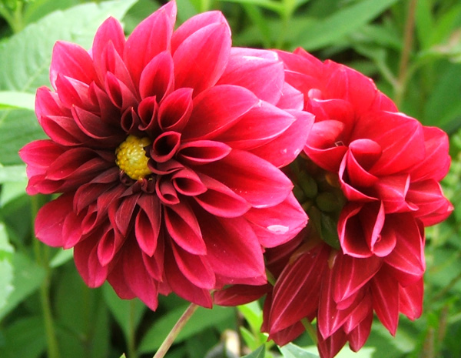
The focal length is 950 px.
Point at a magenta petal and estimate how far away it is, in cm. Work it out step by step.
Position in the image: (250, 178)
Endpoints: (202, 165), (288, 193)
Span in the image = √((288 − 202)² + (193 − 165)²) = 90 px
True span ≈ 3.1 cm
Depth = focal length × true span / span in the image = 950 × 3.1 / 90 = 32.7 cm
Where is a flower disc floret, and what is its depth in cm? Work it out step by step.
Position in the image: (134, 157)
Endpoints: (131, 135), (136, 179)
Span in the image = √((136 − 131)² + (179 − 135)²) = 44 px
True span ≈ 1.6 cm
Depth = focal length × true span / span in the image = 950 × 1.6 / 44 = 34.5 cm
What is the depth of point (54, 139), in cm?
33.5
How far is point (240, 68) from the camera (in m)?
0.343
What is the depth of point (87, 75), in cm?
35.1
